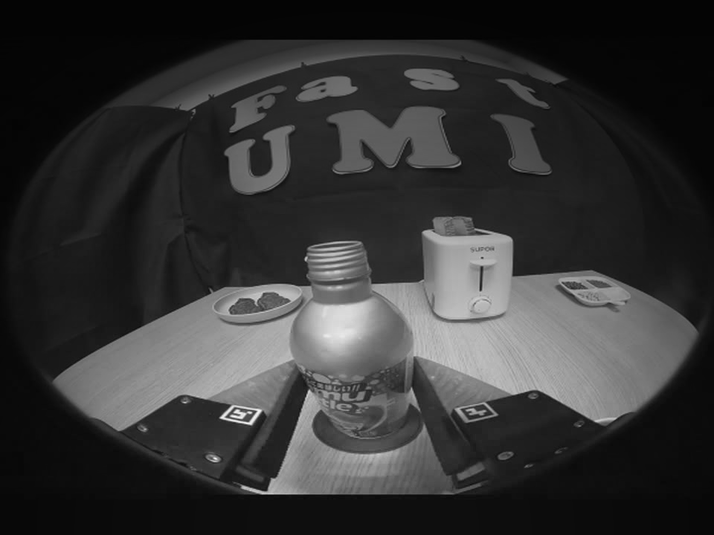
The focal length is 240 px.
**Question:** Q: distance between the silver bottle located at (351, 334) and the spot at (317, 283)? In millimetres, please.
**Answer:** 31 mm

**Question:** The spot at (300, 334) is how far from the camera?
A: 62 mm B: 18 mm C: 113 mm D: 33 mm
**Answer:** C

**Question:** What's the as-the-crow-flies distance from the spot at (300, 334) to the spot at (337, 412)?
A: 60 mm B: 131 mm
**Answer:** A

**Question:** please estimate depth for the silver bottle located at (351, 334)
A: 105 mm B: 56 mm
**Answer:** A

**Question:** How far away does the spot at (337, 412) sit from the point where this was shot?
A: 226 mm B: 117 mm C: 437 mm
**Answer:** B

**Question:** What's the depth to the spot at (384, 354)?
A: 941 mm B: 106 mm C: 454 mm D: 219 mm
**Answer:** B

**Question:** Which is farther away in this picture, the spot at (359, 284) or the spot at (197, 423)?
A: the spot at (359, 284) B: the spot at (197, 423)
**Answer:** A

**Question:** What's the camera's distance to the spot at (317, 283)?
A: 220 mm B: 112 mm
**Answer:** B

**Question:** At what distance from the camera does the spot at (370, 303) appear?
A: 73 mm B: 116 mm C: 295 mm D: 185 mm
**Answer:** B

